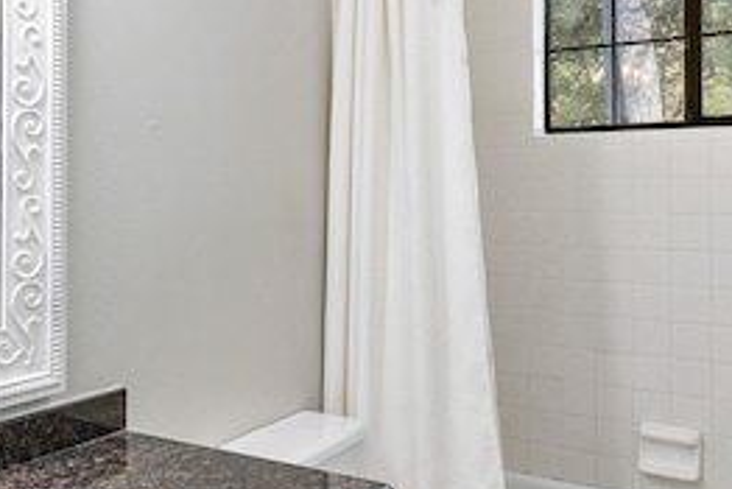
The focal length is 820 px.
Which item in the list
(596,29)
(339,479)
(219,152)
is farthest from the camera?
(596,29)

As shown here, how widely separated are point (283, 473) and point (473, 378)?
0.87 metres

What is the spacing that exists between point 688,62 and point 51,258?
2.02 metres

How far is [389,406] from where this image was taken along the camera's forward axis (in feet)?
7.05

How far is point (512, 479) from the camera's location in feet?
9.23

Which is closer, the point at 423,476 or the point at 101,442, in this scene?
the point at 101,442

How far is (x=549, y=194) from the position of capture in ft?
8.95

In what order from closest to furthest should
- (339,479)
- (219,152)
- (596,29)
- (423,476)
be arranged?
1. (339,479)
2. (219,152)
3. (423,476)
4. (596,29)

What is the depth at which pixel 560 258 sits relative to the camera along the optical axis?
8.93 feet

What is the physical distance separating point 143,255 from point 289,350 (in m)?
0.58

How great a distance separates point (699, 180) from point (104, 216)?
5.82 feet

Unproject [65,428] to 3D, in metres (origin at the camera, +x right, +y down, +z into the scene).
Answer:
(-0.53, 0.32, 1.46)

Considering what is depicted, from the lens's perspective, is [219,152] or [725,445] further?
[725,445]

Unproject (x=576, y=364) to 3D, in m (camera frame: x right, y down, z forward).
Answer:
(0.68, 0.38, 2.71)

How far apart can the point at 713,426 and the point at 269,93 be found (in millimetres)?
1648

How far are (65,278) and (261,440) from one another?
2.28 feet

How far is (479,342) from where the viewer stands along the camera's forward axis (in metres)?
2.10

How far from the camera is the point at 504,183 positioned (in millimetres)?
2811

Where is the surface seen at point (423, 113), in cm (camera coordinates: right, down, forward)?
(15, -34, 212)

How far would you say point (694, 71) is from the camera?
2.56m

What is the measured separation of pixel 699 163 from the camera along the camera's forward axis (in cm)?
249

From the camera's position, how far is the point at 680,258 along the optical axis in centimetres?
254

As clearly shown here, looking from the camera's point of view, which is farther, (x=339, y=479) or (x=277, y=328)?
(x=277, y=328)
